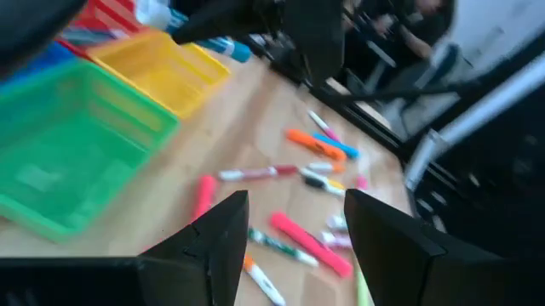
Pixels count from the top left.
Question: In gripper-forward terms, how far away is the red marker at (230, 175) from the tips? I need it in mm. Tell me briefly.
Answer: 224 millimeters in the pointing direction.

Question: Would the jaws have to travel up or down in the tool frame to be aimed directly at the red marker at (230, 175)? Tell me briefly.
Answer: It's down in the gripper's frame.

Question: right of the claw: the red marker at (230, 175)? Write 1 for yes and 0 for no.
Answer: 0

